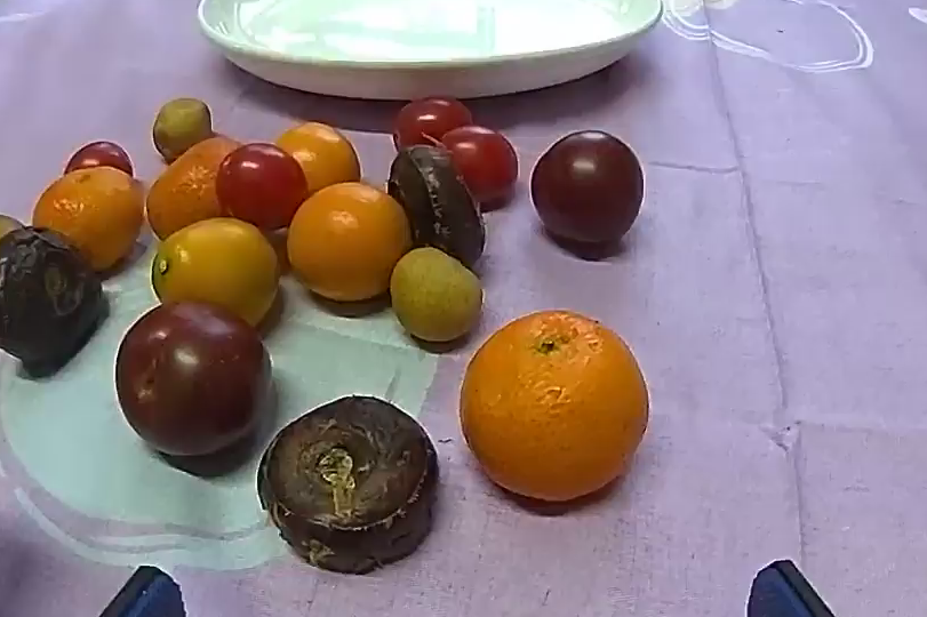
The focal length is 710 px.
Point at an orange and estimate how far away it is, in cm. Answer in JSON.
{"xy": [551, 395], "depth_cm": 15.4}
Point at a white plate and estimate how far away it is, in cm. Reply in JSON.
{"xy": [373, 14], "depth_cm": 38.5}
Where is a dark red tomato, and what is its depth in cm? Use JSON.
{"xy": [258, 179], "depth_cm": 20.5}
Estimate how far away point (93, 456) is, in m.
0.18
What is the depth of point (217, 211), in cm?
22.2
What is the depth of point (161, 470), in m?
0.18
